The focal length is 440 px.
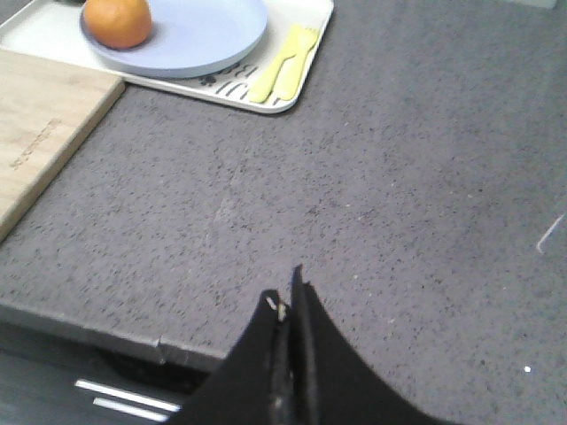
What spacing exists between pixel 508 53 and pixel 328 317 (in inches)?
23.73

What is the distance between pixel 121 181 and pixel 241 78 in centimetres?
18.8

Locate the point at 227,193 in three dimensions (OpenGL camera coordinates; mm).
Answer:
(-49, 8, -401)

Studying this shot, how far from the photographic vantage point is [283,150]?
44.0 centimetres

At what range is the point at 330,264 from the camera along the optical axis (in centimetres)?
36.1

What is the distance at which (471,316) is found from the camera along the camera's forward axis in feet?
1.11

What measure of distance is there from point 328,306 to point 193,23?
1.401 ft

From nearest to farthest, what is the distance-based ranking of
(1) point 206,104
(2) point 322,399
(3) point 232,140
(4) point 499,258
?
(2) point 322,399 < (4) point 499,258 < (3) point 232,140 < (1) point 206,104

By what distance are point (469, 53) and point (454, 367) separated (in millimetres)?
423

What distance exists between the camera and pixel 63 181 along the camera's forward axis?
0.40m

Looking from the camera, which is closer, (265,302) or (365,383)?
(365,383)

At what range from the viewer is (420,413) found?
0.06 meters

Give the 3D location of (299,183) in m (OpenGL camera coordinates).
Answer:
(0.017, 0.018, -0.414)

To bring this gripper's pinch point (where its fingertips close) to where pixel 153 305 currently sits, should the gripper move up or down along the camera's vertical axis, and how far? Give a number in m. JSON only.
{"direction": "down", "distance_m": 0.046}

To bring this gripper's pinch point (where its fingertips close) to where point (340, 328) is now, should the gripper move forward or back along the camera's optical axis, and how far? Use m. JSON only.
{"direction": "forward", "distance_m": 0.210}

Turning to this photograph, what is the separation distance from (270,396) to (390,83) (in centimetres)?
50.4

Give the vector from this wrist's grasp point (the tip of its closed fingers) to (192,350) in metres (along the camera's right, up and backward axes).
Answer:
(-0.066, -0.073, -0.195)

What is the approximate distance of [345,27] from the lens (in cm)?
59.8

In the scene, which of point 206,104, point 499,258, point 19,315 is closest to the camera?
point 19,315

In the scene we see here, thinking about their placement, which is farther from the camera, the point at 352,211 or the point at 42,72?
the point at 42,72

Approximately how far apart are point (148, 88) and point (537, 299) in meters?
0.43

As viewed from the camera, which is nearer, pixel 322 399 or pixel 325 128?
pixel 322 399

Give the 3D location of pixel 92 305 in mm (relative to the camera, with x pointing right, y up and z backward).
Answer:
(-141, -77, -329)

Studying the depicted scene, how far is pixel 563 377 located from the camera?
1.028ft

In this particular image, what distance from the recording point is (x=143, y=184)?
1.324 ft

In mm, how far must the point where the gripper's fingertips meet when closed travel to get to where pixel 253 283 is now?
233

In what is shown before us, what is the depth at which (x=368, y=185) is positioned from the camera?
41.9cm
